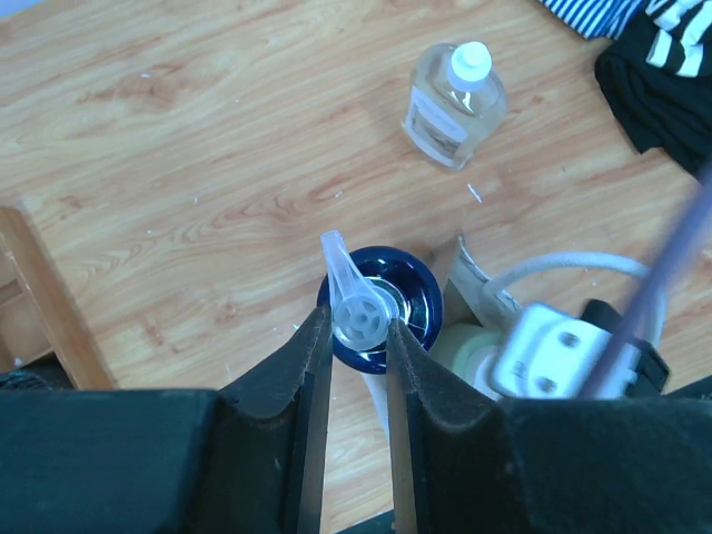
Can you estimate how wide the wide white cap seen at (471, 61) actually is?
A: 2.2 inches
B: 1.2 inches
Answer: B
